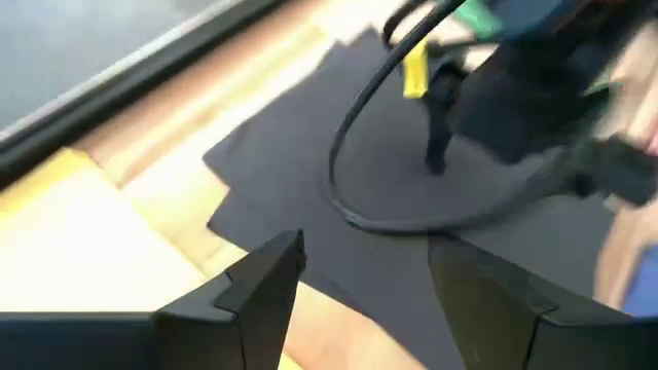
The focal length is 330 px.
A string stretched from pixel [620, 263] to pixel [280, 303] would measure 35.2 centimeters.
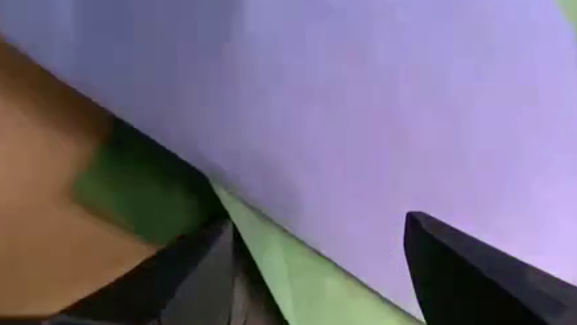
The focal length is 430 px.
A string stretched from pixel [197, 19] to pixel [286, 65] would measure 3.1 centimeters.
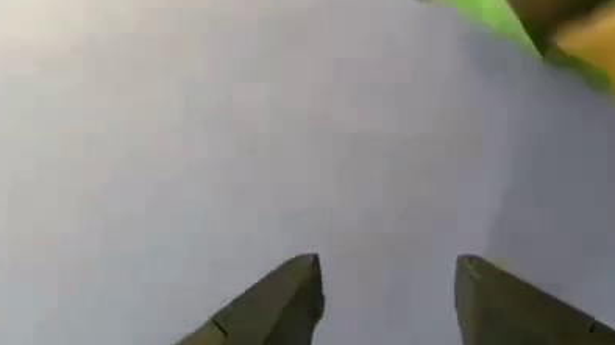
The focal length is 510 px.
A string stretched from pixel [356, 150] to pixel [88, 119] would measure 11.2 centimeters.
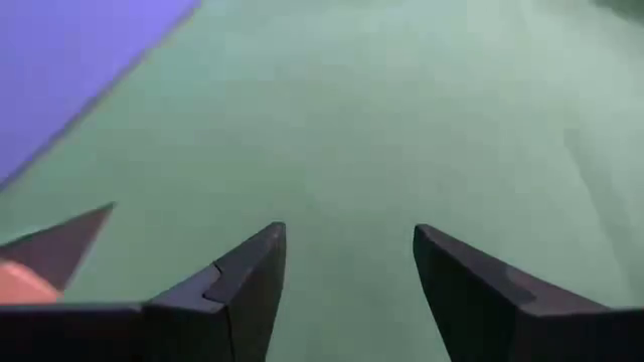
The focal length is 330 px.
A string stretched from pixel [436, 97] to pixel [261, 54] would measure 9.1 centimeters.
